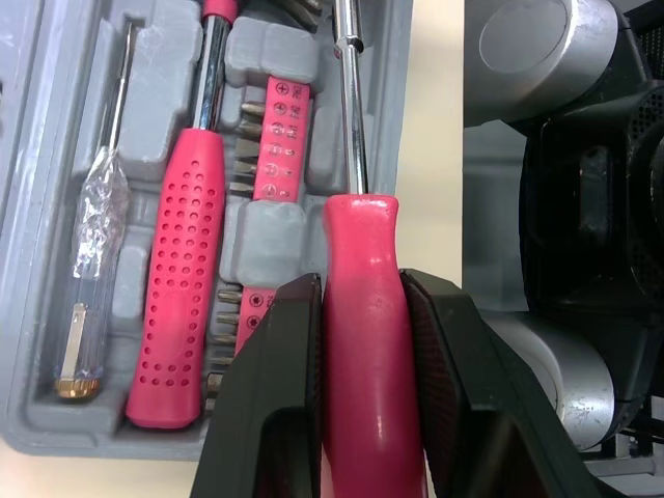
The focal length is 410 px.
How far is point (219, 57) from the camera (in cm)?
14.6
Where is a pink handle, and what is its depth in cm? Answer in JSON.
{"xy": [371, 443], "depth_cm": 7.2}
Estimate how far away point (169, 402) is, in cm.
13.7
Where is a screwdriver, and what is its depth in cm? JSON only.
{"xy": [164, 394], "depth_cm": 13.6}
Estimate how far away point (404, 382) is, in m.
0.077
